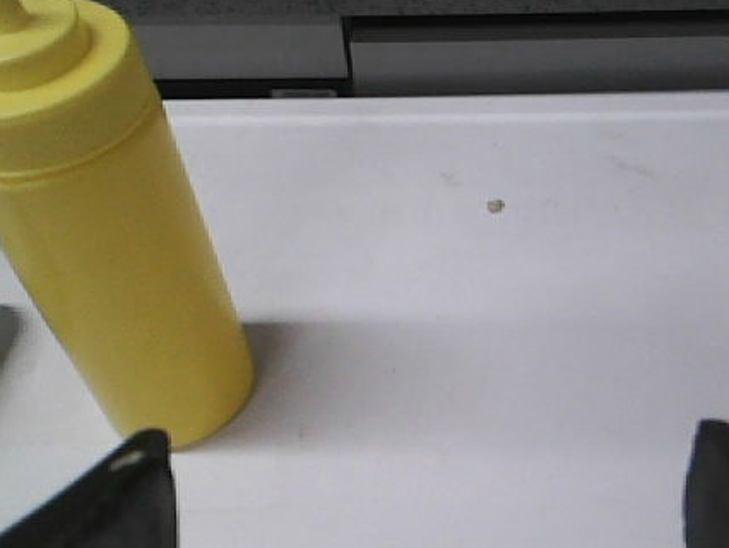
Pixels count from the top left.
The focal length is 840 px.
farther of the point at 553,194 and the point at 457,386 - the point at 553,194
the point at 207,470 camera range - 336 mm
range to the point at 245,134 - 479 mm
camera depth of the point at 669,175 - 422 mm
the point at 608,23 camera depth - 463 mm
depth to the point at 307,476 - 329 mm
